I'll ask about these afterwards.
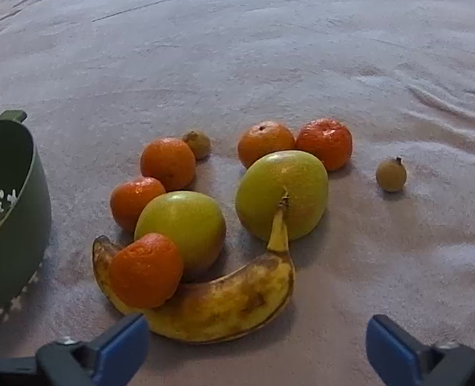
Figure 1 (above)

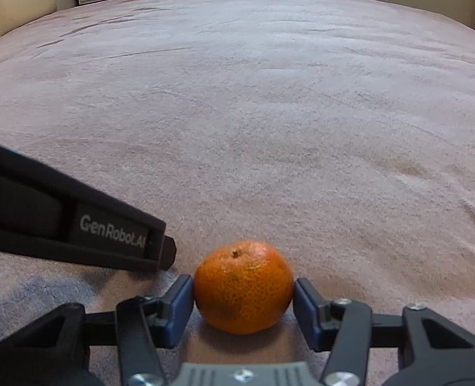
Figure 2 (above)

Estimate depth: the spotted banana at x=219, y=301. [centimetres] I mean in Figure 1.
25.7cm
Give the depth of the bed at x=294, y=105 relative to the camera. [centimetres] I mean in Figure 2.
34.1cm
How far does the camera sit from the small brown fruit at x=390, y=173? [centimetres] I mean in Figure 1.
32.4cm
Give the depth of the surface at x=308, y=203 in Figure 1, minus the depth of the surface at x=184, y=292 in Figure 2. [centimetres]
17.5cm
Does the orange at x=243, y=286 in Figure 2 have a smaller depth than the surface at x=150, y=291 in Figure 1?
yes
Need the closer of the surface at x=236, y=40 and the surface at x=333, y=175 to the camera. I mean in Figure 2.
the surface at x=333, y=175
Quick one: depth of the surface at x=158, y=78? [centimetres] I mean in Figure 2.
42.7cm
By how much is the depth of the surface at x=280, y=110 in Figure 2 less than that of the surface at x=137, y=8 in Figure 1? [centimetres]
39.7cm
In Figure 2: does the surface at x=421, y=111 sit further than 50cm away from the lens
no
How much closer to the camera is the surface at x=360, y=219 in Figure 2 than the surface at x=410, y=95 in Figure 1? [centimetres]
20.8cm
